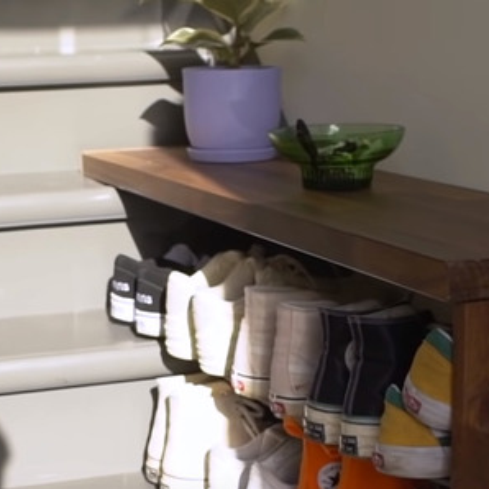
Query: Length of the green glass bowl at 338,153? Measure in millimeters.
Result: 118 mm
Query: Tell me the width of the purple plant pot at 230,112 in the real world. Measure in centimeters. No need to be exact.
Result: 13 cm
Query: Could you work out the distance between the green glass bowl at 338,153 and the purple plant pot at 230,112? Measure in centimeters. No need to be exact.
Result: 30 cm
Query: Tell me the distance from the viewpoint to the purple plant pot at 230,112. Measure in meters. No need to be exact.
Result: 2.37 m
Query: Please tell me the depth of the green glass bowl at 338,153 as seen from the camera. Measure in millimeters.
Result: 2103 mm
